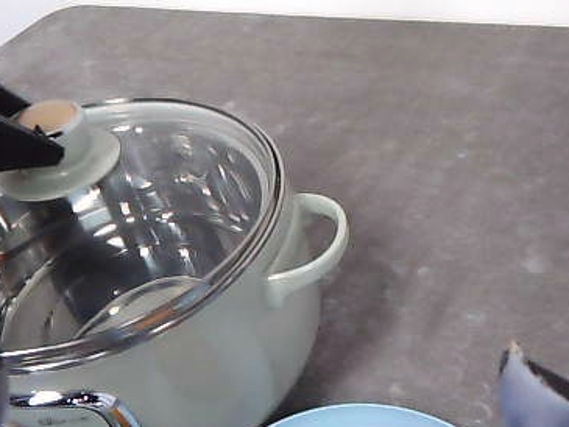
Is the distance from the camera to the spot at column 49, row 80 smaller than the distance from the camera to the spot at column 173, row 357? Return a boolean.
Answer:
false
Going by depth from the camera, is the spot at column 426, row 74 the nearer one relative to the spot at column 318, row 404? Return a boolean.
Answer:
false
what is distance between the spot at column 49, row 80 and the spot at column 318, row 404
Answer:
My estimate is 61 cm.
